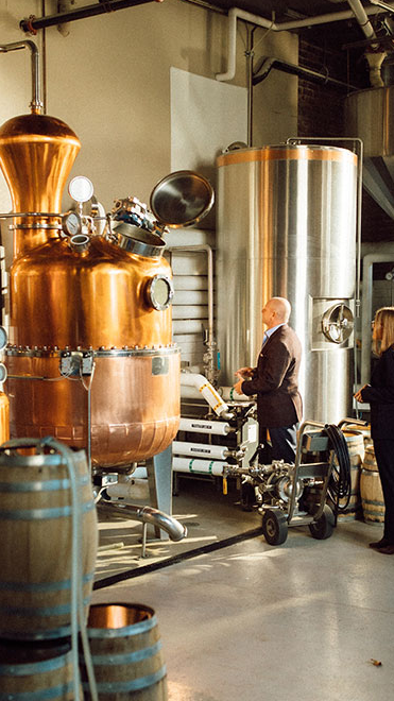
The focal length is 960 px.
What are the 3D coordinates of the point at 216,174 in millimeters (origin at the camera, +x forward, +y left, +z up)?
(9277, -183, 1682)

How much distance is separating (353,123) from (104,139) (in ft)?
9.13

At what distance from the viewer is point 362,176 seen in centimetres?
960

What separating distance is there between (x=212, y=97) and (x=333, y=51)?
2379 millimetres

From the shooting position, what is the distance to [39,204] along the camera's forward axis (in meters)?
6.25

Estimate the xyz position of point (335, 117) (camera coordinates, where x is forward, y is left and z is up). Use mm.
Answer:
(11157, -1587, 2675)

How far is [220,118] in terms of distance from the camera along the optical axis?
9389mm

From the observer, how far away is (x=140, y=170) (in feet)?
27.8

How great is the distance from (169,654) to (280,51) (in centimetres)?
742

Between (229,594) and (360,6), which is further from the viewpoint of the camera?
(360,6)

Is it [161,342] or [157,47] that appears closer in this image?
[161,342]

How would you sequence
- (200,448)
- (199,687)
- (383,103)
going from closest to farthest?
(199,687) → (200,448) → (383,103)

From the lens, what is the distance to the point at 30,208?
246 inches

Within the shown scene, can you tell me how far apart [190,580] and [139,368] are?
4.35ft

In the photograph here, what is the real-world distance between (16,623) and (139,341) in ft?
10.6

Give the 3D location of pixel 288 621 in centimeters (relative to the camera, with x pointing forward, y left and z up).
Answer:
(481, -46, -138)

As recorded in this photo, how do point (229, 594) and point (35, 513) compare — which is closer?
point (35, 513)

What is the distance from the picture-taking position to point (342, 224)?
8.47m

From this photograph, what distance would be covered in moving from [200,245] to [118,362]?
2.96m

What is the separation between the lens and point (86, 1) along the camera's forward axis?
7904mm

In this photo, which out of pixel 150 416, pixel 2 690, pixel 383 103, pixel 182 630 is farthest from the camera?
pixel 383 103

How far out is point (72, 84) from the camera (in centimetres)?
777

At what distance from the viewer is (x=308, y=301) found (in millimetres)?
8227
